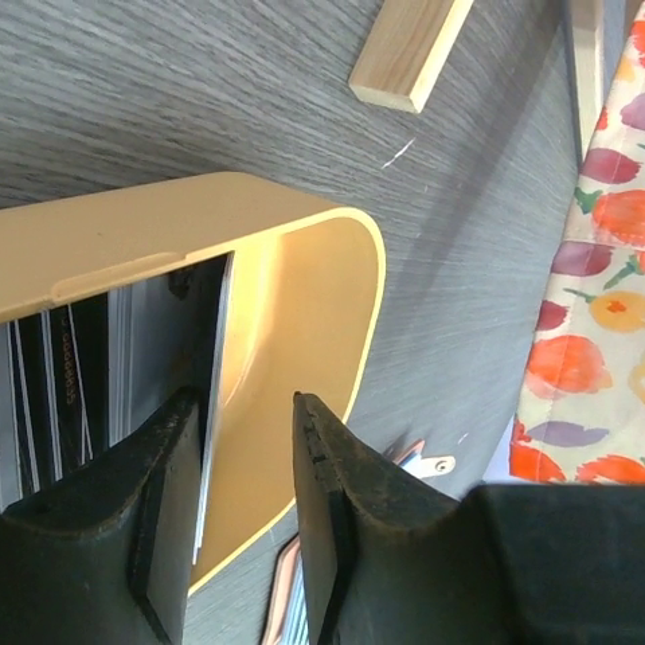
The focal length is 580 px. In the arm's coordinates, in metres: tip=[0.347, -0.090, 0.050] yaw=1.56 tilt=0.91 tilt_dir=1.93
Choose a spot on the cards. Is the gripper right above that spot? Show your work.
Cards: pixel (22, 391)
Spot straight below the gripper: (150, 343)
Error right in the picture ~ -0.050 m
Error up in the picture ~ 0.026 m, ignoring height (the point only appears below the landing spot because of the viewpoint)
Picture right, in the arm's axes = (cos(yaw), sin(yaw)) = (cos(1.56), sin(1.56)) = (0.011, 1.000)
Picture up, in the arm's axes = (-sin(yaw), cos(yaw)) = (-1.000, 0.011)
Move = error right * picture right + error up * picture up = -0.050 * (0.011, 1.000) + 0.026 * (-1.000, 0.011) = (-0.027, -0.050) m
Goal = tip + move = (0.347, -0.090) + (-0.027, -0.050) = (0.320, -0.140) m
Distance to move = sqrt((-0.027)**2 + (-0.050)**2) = 0.057 m
Lined up (within 0.02 m)? 0.057 >= 0.02, so no
